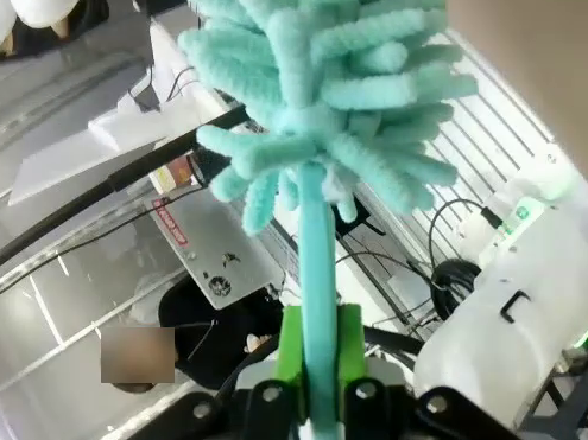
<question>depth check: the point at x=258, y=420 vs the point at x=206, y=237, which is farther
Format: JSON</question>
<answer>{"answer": "point at x=206, y=237"}</answer>
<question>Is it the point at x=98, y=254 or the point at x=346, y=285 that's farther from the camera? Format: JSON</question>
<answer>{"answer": "point at x=98, y=254"}</answer>
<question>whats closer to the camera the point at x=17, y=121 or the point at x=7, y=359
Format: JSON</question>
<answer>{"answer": "point at x=7, y=359"}</answer>
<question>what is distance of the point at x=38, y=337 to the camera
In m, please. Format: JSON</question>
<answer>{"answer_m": 2.41}</answer>
